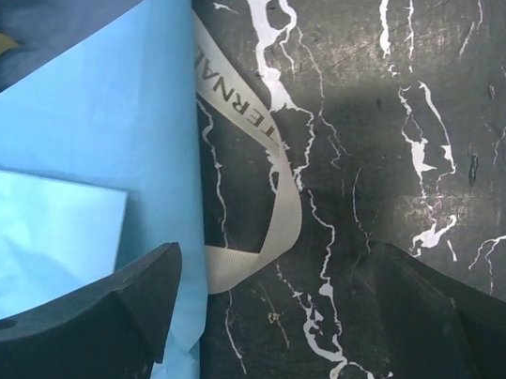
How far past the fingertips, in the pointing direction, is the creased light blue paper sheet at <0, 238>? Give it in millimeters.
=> 6
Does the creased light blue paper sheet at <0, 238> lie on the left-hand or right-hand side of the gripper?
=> left
